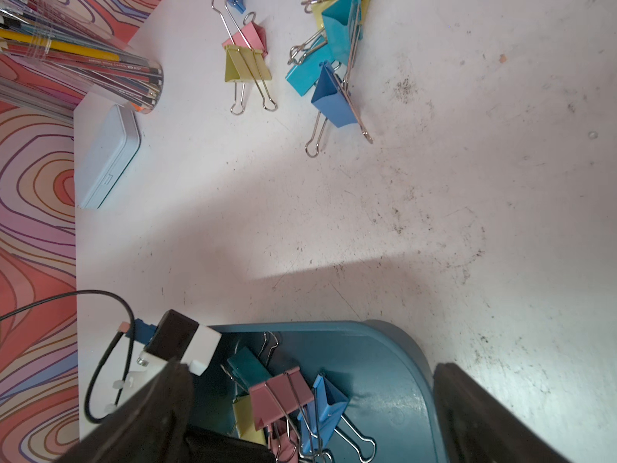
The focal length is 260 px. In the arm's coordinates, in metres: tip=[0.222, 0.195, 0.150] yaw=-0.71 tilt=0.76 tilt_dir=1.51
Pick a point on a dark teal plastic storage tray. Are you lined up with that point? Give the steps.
Dark teal plastic storage tray: pixel (368, 357)
Where the gripper would land if lowered vertically: (404, 315)
Offset right in the picture ≈ -0.031 m
Offset up in the picture ≈ -0.036 m
Picture right, in the arm's axes = (cos(yaw), sin(yaw)) = (cos(-0.71), sin(-0.71)) = (0.758, -0.652)
Picture up, in the arm's axes = (-sin(yaw), cos(yaw)) = (0.652, 0.758)
Move = offset right × picture right + offset up × picture up = -0.031 × (0.758, -0.652) + (-0.036) × (0.652, 0.758) = (-0.047, -0.007) m
Goal = tip + move = (0.222, 0.195) + (-0.047, -0.007) = (0.175, 0.188) m
Length of the move = √((-0.047)² + (-0.007)²) = 0.048 m
Lined up (within 0.02 m)? 0.048 ≥ 0.02, so no
